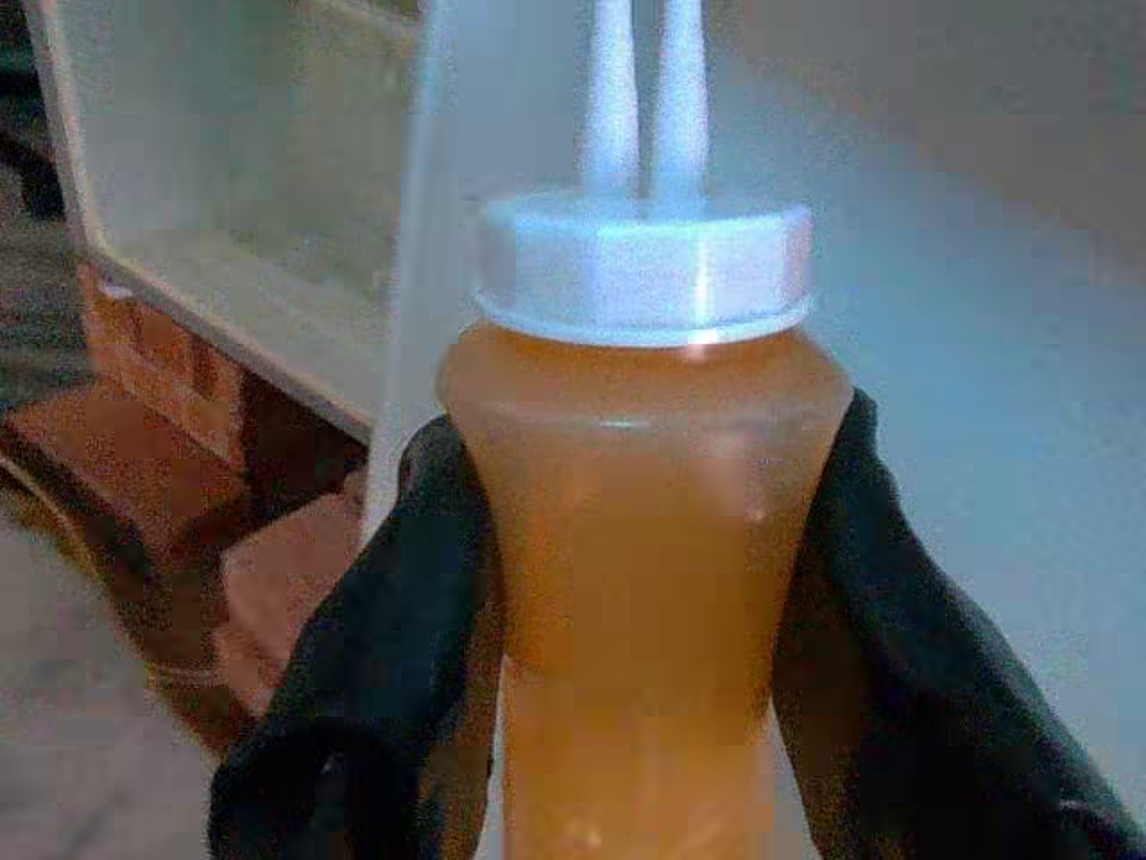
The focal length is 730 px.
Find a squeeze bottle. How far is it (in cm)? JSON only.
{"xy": [641, 404], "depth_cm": 6.2}
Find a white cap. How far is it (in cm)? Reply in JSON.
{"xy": [598, 264], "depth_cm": 6.0}
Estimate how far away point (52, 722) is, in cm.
52.2
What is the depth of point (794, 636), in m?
0.072
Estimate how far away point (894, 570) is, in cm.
6.1
